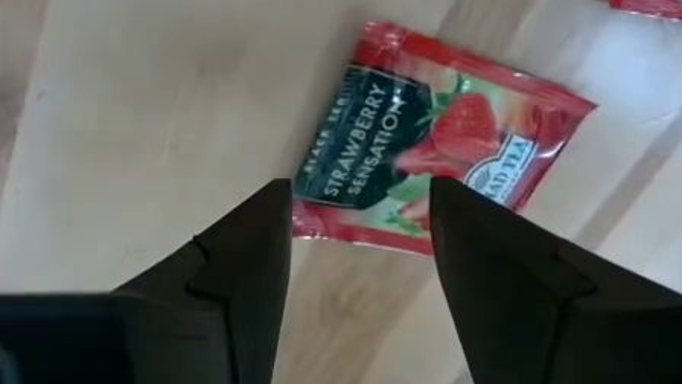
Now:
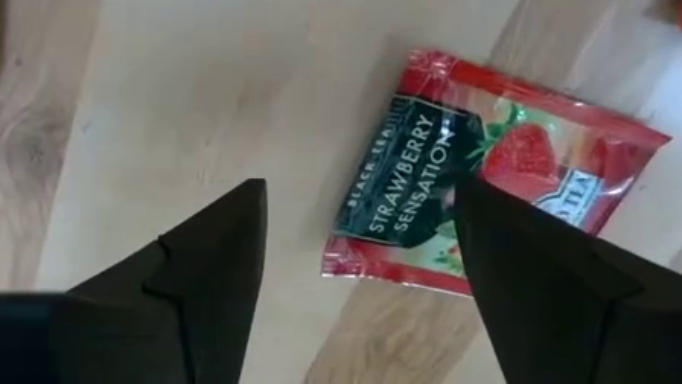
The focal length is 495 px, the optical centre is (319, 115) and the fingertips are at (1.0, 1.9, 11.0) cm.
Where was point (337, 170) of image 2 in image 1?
[294, 138]
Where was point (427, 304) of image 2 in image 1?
[377, 260]
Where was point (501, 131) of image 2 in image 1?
[448, 100]
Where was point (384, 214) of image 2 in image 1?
[338, 178]
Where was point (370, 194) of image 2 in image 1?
[325, 160]
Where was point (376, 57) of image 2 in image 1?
[333, 30]
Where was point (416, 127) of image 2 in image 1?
[369, 96]
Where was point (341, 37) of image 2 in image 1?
[299, 9]
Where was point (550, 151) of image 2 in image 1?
[492, 119]
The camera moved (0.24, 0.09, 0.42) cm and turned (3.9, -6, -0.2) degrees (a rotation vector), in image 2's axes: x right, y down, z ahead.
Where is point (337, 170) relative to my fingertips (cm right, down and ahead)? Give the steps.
Same point in image 1: (294, 138)
Lens distortion: small
Corrected for the turn = (294, 138) rotated by (-3.9, 6, 0.2) degrees = (346, 172)
Disparity in x = 346 - 337 = 9 px, too small to triangulate
Estimated depth ≈ 12.7 cm
Right of the camera = (x - centre x) × depth / focal length = (337 - 319) × 12.7 / 495 = 0.5 cm
Down from the camera = (y - centre y) × depth / focal length = (170 - 115) × 12.7 / 495 = 1.4 cm
From the fingertips = (right, down, depth) - fingertips = (0.5, 1.4, 12.7) - (1.0, 1.9, 11.0) = (-0.5, -0.5, 1.7) cm
Would the fingertips close on that exact spot? no
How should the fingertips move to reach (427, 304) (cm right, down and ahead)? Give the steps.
Same point in image 1: (377, 260)
Lens distortion: small
Corrected for the turn = (377, 260) rotated by (-3.9, 6, 0.2) degrees = (432, 301)
Disparity in x = 432 - 427 = 5 px, too small to triangulate
Estimated depth ≈ 15.0 cm
Right of the camera = (x - centre x) × depth / focal length = (427 - 319) × 15.0 / 495 = 3.3 cm
Down from the camera = (y - centre y) × depth / focal length = (304 - 115) × 15.0 / 495 = 5.7 cm
From the fingertips = (right, down, depth) - fingertips = (3.3, 5.7, 15.0) - (1.0, 1.9, 11.0) = (2.3, 3.8, 4.0) cm
Would the fingertips close on that exact spot? no
